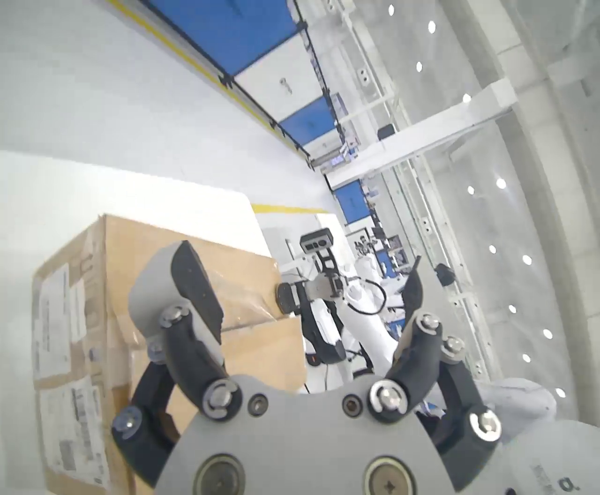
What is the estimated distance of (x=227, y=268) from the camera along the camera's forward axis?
32.4 centimetres

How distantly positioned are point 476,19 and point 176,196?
27.857 ft

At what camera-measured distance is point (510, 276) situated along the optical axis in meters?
5.949

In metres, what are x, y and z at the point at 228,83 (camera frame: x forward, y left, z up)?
(2.759, 0.981, 2.093)

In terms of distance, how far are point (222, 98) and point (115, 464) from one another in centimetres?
328.8

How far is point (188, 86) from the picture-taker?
78.77 inches

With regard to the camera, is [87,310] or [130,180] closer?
[87,310]

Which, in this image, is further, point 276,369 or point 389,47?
point 389,47

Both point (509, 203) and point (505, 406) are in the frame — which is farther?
point (509, 203)

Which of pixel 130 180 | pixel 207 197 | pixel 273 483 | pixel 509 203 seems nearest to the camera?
pixel 273 483

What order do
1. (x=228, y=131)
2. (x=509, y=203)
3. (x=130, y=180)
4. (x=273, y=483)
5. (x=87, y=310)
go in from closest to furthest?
(x=273, y=483) → (x=87, y=310) → (x=130, y=180) → (x=228, y=131) → (x=509, y=203)

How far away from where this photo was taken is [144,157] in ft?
4.185

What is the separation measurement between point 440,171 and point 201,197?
8542 millimetres

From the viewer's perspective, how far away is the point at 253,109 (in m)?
3.532

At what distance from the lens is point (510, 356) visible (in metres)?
6.082

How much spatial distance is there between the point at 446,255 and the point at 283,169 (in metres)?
6.366

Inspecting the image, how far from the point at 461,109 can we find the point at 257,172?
6.563 meters

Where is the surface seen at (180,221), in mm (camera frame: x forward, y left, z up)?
(483, 274, 59)

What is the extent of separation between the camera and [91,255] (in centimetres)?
18.2

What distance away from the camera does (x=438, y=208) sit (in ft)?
24.028

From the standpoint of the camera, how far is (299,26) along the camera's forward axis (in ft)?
7.690

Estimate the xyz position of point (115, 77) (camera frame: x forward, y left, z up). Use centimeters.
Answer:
(124.5, 115.0, 102.5)

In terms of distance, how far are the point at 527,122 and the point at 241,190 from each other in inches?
281.18
